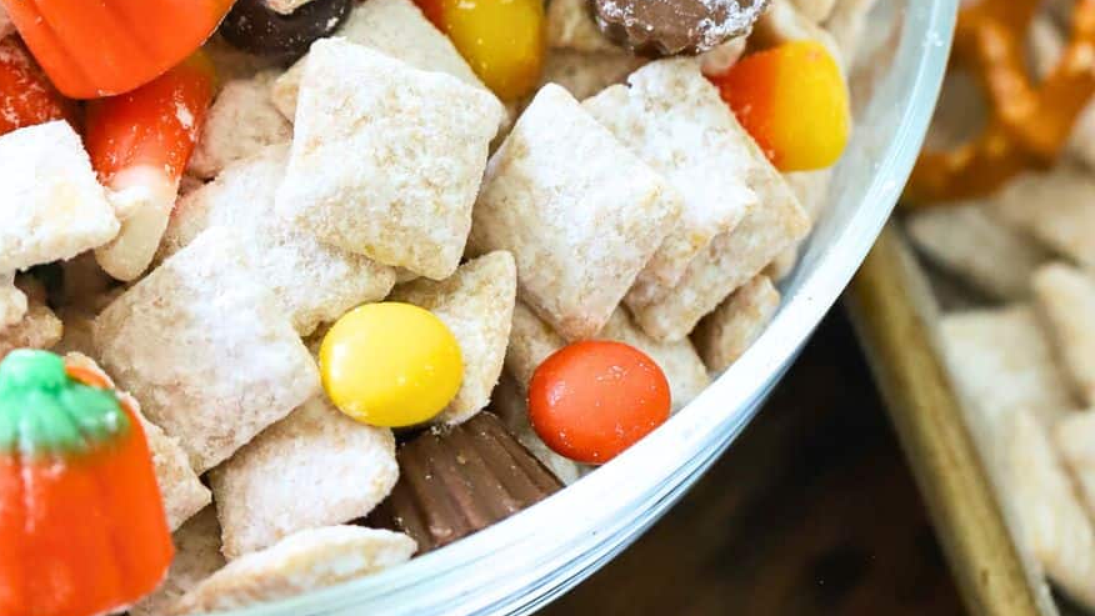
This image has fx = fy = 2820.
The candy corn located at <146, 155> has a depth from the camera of 23.3 cm.
